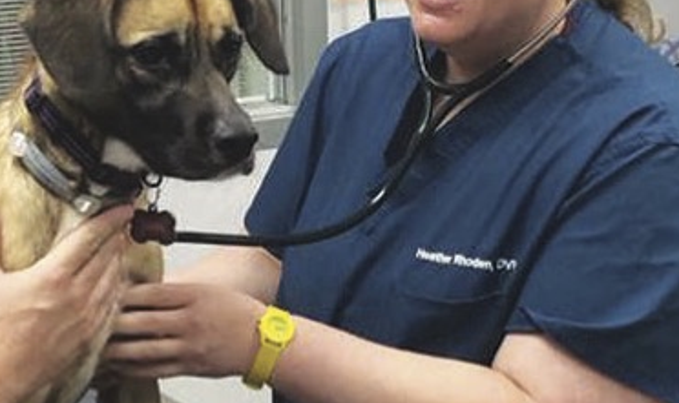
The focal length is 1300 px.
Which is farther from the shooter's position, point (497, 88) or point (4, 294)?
point (497, 88)

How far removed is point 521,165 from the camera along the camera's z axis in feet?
4.20

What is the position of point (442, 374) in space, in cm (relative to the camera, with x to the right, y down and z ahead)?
(9, 16, 121)

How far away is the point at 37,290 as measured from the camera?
1.02 m

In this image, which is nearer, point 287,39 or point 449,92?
point 449,92

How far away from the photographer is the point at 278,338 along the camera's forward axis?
1.22 m

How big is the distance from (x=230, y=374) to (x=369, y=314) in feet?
0.61

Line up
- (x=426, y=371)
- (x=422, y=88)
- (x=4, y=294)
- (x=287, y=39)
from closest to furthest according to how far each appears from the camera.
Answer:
1. (x=4, y=294)
2. (x=426, y=371)
3. (x=422, y=88)
4. (x=287, y=39)

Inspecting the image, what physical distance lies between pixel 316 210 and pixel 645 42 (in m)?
0.40

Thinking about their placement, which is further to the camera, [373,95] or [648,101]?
[373,95]

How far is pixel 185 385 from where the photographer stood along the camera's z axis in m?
2.38

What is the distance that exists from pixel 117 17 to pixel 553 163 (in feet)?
1.44

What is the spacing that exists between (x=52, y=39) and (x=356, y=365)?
0.41m

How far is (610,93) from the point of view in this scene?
1280 millimetres

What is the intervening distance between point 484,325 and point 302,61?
50.1 inches

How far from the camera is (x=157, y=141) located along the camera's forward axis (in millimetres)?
1243

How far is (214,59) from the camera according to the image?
1.30 m

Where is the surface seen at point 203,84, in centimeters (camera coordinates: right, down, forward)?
(-13, -12, 128)

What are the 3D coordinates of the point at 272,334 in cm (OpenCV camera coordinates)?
(-6, 12, 122)

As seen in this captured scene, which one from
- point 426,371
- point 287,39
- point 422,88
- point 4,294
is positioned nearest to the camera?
point 4,294

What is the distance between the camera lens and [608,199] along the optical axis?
1.21 meters

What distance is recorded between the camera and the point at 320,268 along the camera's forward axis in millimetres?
1416

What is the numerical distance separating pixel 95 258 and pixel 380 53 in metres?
0.54
